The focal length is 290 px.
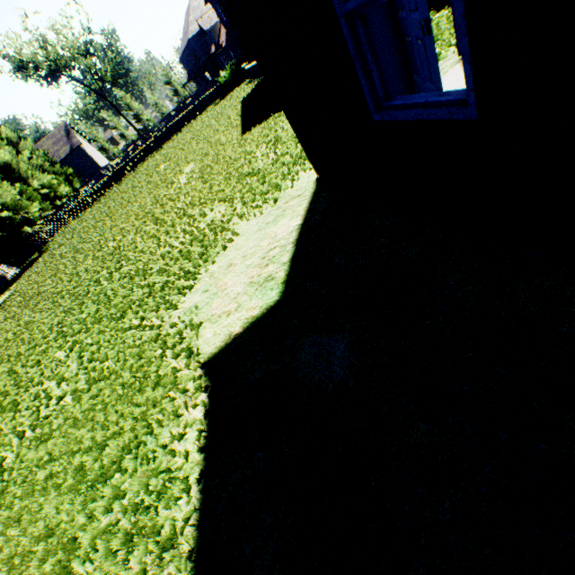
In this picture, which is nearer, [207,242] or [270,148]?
[207,242]

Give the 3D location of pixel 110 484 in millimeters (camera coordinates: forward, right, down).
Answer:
(2615, -1614, 1794)

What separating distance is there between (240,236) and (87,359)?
3.22 meters

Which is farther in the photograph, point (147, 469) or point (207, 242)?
point (207, 242)

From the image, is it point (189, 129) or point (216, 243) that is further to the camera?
point (189, 129)

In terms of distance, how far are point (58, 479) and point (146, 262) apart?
4253 mm

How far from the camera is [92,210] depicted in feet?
73.1

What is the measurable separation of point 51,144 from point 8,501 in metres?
70.0

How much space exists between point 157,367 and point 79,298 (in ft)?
17.7

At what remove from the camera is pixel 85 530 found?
96.6 inches

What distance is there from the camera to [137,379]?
3584 millimetres

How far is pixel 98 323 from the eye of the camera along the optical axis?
553cm

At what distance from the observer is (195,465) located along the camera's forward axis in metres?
2.34

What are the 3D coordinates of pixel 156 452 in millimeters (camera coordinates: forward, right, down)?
(2572, -1170, 1475)

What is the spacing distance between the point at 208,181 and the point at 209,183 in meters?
0.42

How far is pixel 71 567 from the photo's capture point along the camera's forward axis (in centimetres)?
229

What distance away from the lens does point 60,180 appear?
34.3m

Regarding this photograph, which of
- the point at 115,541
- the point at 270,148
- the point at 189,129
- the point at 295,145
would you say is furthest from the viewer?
the point at 189,129

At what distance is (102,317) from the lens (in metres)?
5.64

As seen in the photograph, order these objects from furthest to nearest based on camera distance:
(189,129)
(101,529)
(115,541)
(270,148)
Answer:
(189,129) → (270,148) → (101,529) → (115,541)

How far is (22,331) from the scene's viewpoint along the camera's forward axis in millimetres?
8406

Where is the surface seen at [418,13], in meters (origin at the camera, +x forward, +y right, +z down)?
(3.33, 1.51, -3.17)

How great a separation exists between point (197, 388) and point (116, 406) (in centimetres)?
132
